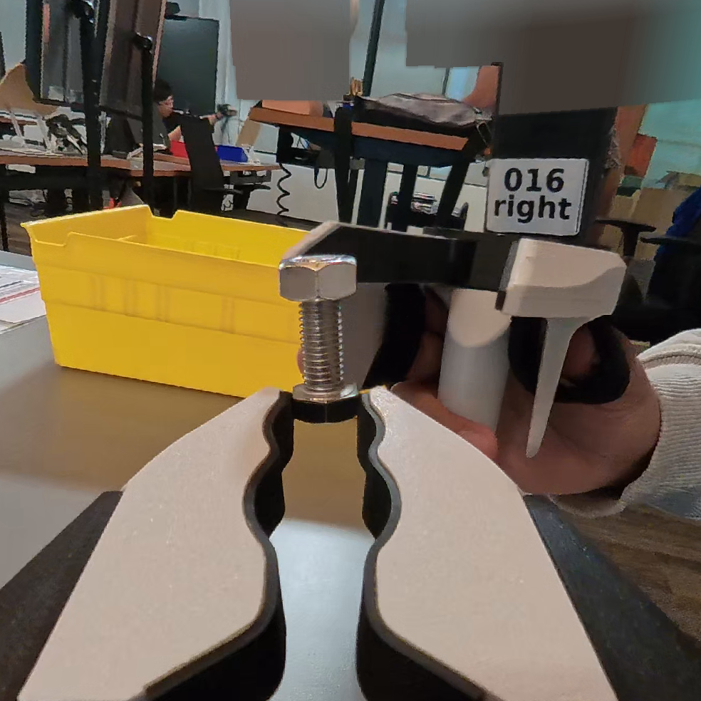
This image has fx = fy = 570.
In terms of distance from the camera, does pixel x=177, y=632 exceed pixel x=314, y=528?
no
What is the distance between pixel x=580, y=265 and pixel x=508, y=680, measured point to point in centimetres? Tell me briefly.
Straight line: 10.4 centimetres.
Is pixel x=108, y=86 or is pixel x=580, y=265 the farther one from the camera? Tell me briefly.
Pixel x=108, y=86 is further away.
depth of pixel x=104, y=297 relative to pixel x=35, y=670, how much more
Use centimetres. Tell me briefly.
33.9 centimetres.
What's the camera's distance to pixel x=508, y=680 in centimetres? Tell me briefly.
About 6.2 centimetres.
